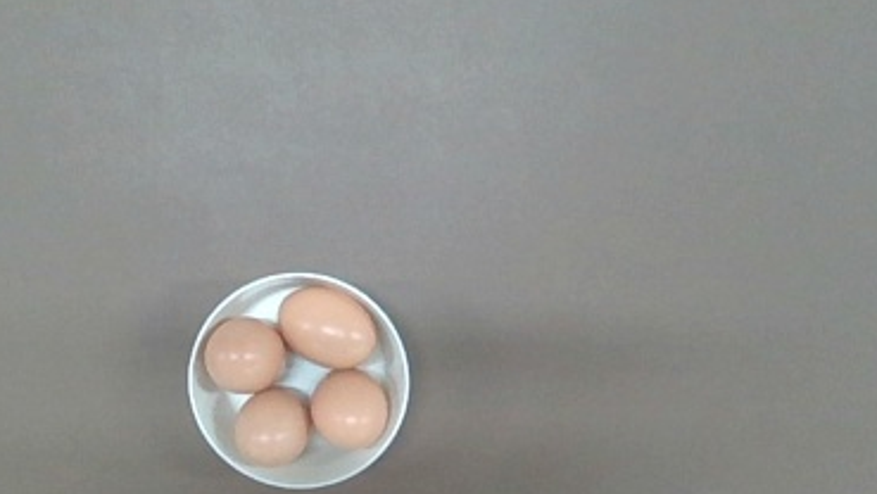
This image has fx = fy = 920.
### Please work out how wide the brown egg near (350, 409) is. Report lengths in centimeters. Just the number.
4.2

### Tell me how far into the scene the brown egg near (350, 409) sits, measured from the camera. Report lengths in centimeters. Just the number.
49.7

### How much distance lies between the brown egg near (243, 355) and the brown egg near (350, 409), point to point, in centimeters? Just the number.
6.5

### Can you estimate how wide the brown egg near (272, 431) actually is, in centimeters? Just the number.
3.8

